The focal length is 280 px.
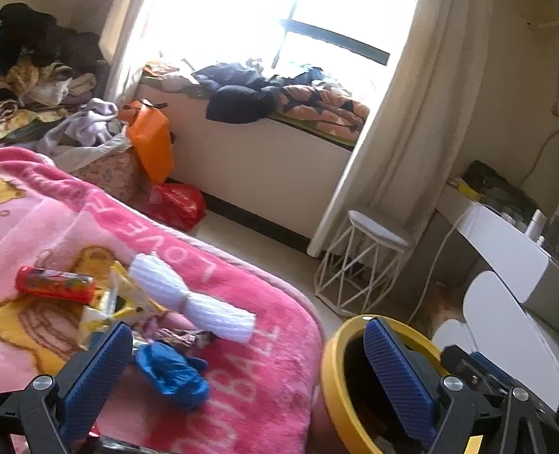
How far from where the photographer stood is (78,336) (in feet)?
0.68

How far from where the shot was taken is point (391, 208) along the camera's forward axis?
4.525ft

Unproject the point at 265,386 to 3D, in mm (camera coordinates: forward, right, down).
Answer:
(251, -11, 158)

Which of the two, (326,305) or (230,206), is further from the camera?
(230,206)

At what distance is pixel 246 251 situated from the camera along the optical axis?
146.1cm

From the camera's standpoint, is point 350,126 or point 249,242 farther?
point 249,242

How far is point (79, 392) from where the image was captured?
0.06 meters

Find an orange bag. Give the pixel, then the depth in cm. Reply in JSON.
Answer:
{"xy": [150, 143], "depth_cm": 131.1}

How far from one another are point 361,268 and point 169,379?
4.705ft

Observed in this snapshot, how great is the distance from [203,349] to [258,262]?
1164mm

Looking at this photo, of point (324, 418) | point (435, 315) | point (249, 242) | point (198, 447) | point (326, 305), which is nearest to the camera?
point (198, 447)

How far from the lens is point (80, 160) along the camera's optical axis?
106.6cm

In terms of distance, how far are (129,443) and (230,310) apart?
18.3 cm

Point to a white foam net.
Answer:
[194, 299]

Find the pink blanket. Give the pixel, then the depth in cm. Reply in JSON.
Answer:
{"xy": [254, 415], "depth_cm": 21.9}

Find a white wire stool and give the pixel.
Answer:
(365, 267)

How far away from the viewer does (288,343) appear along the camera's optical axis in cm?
32.4

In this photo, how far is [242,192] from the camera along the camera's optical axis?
1632mm

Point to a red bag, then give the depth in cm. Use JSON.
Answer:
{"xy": [176, 203], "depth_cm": 141.3}

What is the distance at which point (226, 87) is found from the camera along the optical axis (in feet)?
4.66

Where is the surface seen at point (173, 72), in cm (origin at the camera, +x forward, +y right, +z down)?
(153.0, -63.7, -100.7)

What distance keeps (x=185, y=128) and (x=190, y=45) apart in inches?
37.18

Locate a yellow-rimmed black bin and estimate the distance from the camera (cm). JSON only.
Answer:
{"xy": [342, 396], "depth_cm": 21.8}
